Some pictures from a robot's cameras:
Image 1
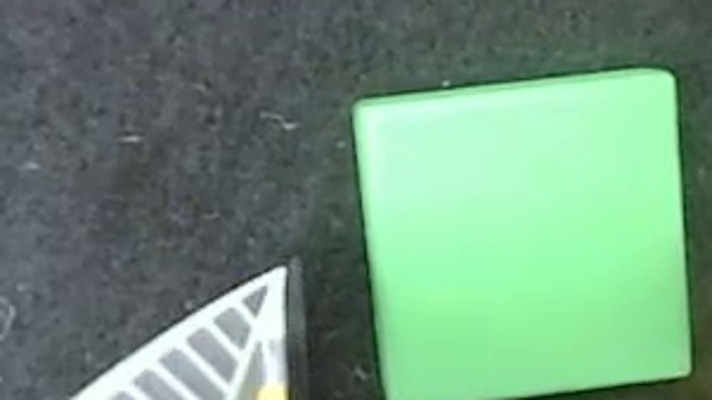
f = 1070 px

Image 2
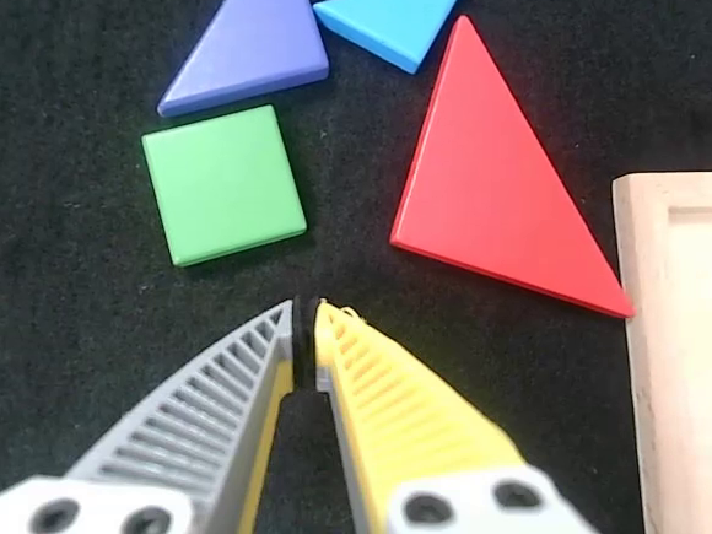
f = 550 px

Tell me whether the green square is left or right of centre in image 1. Right.
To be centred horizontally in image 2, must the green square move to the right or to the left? Right.
